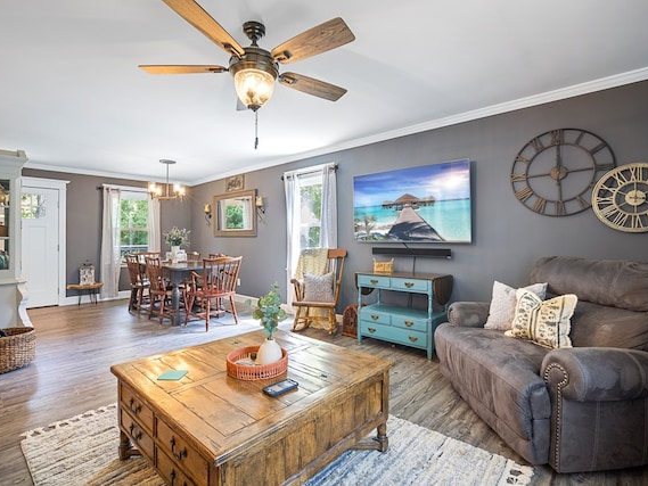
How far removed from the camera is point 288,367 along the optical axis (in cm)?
186

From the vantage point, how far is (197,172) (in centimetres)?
660

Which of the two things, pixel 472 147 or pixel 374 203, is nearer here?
pixel 472 147

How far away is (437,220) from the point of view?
3634mm

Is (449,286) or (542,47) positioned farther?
(449,286)

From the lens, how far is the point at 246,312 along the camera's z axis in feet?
18.1

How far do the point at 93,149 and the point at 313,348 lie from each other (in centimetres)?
469

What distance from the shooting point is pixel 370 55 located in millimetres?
2351

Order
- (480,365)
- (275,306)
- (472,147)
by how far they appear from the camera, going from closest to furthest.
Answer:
(275,306)
(480,365)
(472,147)

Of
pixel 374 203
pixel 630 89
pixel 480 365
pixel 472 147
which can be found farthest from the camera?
pixel 374 203

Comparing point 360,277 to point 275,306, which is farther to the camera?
point 360,277

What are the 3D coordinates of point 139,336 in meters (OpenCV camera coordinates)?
(-2.26, 1.15, 4.19)

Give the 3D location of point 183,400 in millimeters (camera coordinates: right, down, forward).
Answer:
(-609, 686, 1483)

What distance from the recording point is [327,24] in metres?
1.53

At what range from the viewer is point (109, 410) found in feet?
7.92

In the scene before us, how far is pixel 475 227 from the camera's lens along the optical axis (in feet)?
11.3

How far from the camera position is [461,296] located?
140 inches

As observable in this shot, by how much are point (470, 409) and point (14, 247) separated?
4.81 metres

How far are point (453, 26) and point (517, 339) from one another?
211 cm

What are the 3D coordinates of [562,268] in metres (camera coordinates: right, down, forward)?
(1.86, 0.20, 2.57)

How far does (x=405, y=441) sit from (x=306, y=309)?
267cm

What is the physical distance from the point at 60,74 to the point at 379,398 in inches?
129

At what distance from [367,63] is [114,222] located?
20.0 ft
